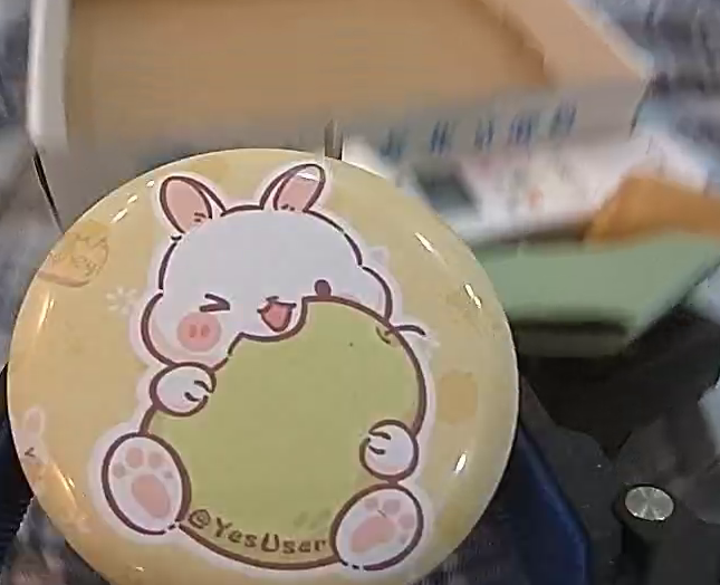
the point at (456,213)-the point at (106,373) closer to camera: point at (106,373)
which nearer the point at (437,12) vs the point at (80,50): point at (80,50)
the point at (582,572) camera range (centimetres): 7.4
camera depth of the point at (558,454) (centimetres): 9.0
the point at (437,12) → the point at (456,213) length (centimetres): 16.5
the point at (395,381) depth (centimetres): 8.6
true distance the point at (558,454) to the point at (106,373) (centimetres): 6.1
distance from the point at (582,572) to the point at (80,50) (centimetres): 30.8
